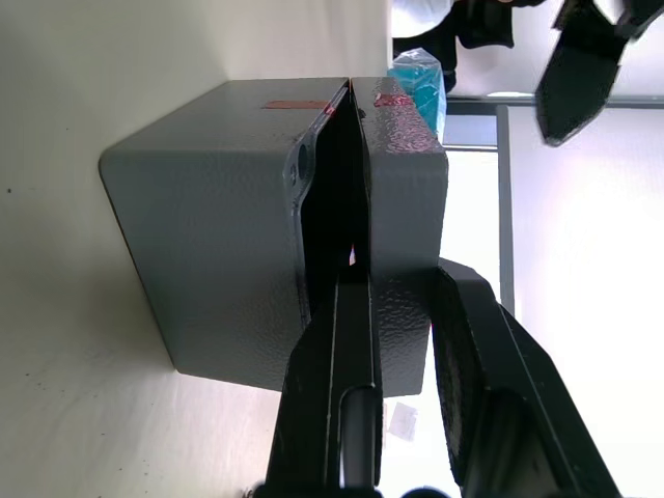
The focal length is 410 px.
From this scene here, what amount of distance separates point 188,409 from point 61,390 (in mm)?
50

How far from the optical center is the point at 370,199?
0.269 ft

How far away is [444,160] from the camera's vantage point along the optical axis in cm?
7.8

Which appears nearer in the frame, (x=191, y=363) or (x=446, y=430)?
(x=446, y=430)

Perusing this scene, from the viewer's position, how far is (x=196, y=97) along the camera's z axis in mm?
119

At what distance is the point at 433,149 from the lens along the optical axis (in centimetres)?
8.0

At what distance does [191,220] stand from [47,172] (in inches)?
1.03

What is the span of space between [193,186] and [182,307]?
1.32 inches

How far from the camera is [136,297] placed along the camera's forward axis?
3.82 inches

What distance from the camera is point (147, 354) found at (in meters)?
0.103

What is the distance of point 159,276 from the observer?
9.4 cm

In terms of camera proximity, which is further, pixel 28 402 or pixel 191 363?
pixel 191 363

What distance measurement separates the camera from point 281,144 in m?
0.081

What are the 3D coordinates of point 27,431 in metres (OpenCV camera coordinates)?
(-0.053, 0.032, 0.071)

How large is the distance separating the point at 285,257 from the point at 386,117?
0.156ft

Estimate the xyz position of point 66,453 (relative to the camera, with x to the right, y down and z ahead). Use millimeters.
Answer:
(-52, 41, 79)

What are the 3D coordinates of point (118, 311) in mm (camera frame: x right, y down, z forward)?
(-48, 15, 91)

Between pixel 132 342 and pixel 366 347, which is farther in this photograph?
pixel 132 342

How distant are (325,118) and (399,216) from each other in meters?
0.040

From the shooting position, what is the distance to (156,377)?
0.347 feet

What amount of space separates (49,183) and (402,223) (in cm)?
6.6
